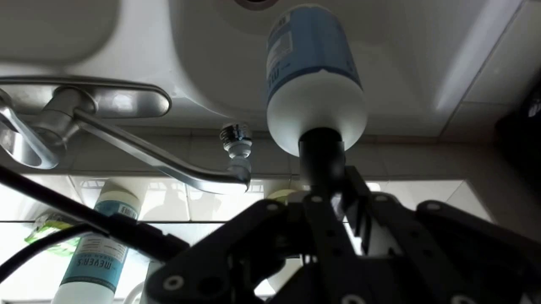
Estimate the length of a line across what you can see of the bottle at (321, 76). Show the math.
Real size ≈ 5.4 cm
Edges: (267, 84), (357, 72)
Size in pixels = √((357 - 267)² + (84 - 72)²) = 91 px
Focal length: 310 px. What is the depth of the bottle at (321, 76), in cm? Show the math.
Depth = focal length × real size / size in pixels = 310 × 5.4 / 91 = 18.4 cm
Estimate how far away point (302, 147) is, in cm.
17.4
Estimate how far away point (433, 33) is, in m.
0.496
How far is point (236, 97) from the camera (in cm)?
49.1
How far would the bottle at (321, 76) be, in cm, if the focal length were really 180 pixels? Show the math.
Depth = focal length × real size / size in pixels = 180 × 5.4 / 91 = 10.7 cm
